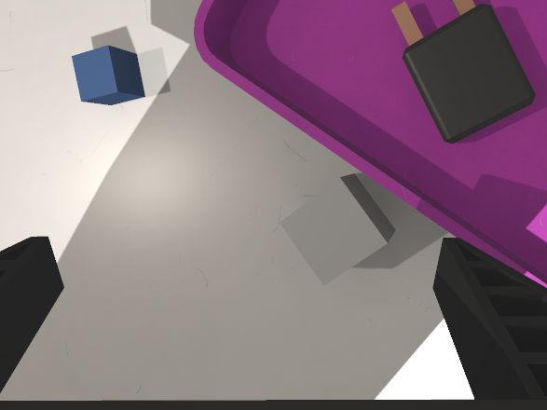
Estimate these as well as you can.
### Question for the scene: gripper goes 30 centimeters ahead in its facing direction — is the cube near (108, 75) still beyond it?
No

### To line the hand up with the plug near (465, 70), how far left or right, and how far up or down?
Right by 8 centimeters and up by 2 centimeters

### my fingertips and the tray near (388, 120): how far apart?
About 12 centimeters

### What's the sideways correction so the jaws line up with the cube near (108, 75)?
Left by 8 centimeters

### By how much, and which way, is the block near (338, 227) off to the side of the gripper?
Right by 3 centimeters

### What lateral offset separates the spot at pixel (512, 54) from the gripper's fingertips?
Right by 9 centimeters

### how much further forward from the jaw tips to the block near (338, 227)
About 7 centimeters

